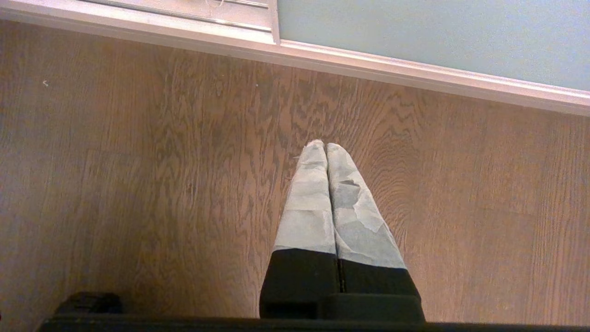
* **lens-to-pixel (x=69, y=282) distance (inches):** 22.8
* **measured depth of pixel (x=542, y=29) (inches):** 14.3
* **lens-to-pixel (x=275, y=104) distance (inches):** 23.4
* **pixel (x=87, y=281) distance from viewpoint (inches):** 22.9
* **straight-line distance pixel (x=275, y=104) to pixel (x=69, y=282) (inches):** 21.2
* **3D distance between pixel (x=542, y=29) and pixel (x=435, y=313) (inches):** 20.7
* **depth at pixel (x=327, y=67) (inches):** 22.7
